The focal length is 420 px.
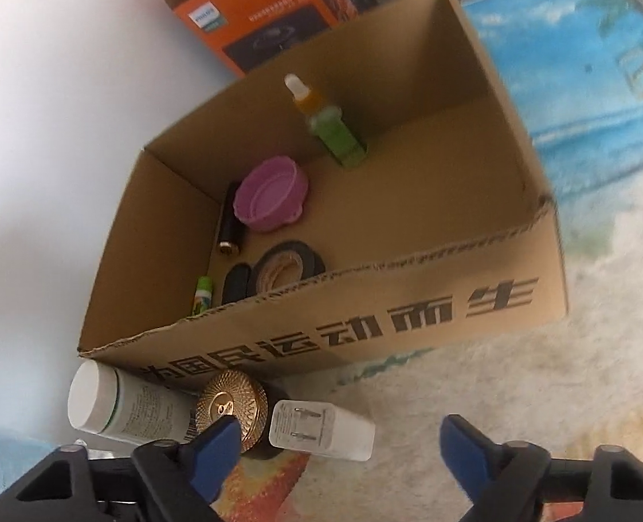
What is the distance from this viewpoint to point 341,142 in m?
0.328

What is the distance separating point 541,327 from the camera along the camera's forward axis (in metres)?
0.207

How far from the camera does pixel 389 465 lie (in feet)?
0.710

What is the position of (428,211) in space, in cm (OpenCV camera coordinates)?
(7.2, -3.5, 28.6)

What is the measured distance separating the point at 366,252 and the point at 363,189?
5.9 cm

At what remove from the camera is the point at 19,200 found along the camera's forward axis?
28.28 inches

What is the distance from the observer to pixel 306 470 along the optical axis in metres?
0.243

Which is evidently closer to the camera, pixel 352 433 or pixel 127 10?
pixel 352 433

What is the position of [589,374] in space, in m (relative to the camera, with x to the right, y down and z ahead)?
(0.136, 0.054, 0.181)

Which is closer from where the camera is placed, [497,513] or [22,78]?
[497,513]

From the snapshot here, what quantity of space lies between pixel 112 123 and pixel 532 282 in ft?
3.503

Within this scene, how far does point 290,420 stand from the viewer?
0.214 m

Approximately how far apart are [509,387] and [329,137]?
22.1 cm

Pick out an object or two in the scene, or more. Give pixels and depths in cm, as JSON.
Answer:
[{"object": "open cardboard box", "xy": [403, 320], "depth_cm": 19.9}, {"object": "black tape roll", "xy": [288, 265], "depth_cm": 32.9}, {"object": "green dropper bottle", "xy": [334, 125], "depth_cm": 31.6}, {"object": "purple lid", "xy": [271, 200], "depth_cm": 37.2}]

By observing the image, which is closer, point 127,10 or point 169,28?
point 127,10

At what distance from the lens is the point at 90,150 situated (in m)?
0.893

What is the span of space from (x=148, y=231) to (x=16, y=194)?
61.7cm

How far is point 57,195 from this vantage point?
0.800 m
